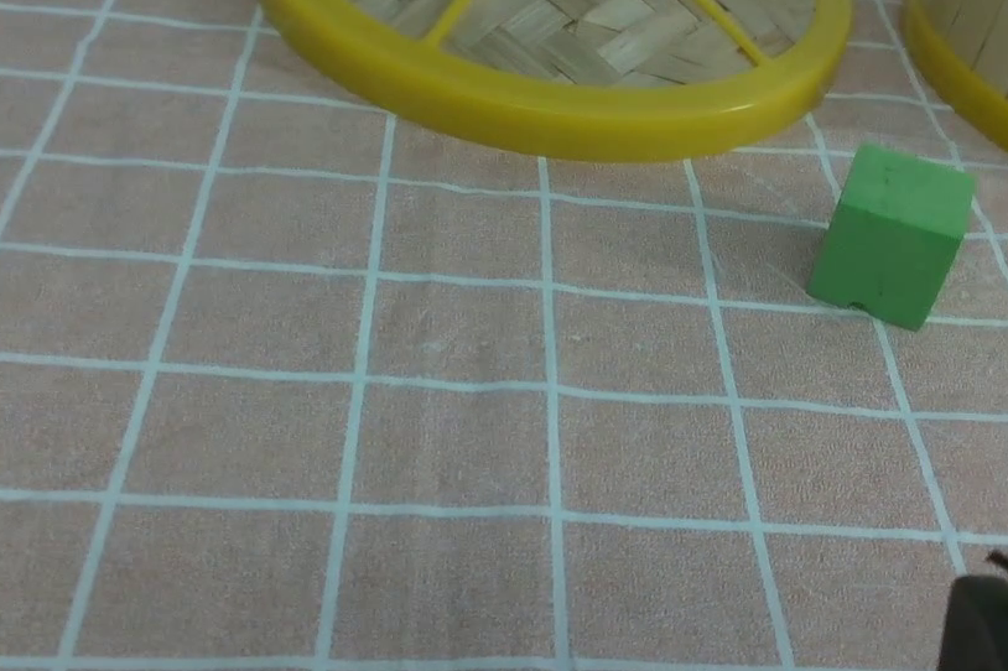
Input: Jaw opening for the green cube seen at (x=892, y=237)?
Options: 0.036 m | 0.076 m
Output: 0.036 m
